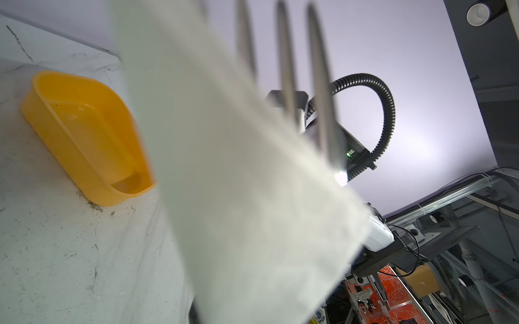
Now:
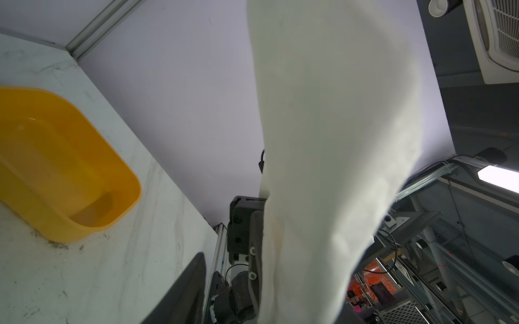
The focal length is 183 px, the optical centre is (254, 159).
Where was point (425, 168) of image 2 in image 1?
[459, 180]
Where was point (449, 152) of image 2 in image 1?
[489, 164]
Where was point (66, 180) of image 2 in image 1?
[107, 156]
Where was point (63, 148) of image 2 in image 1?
[106, 131]
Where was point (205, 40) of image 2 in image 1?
[231, 47]
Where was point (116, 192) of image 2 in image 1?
[145, 173]
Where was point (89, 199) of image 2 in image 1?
[122, 175]
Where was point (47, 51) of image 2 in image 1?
[103, 55]
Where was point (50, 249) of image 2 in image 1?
[89, 208]
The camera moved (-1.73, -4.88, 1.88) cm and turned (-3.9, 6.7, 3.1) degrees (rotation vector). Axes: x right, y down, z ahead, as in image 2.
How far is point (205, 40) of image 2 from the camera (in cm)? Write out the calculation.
Same point in image 1: (231, 47)
Lens distortion: small, but non-square pixels can throw off triangulation
Estimated depth ~ 57.6 cm
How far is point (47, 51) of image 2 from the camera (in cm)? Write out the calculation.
Same point in image 1: (103, 55)
Lens distortion: small, but non-square pixels can throw off triangulation
Estimated depth ~ 45.2 cm
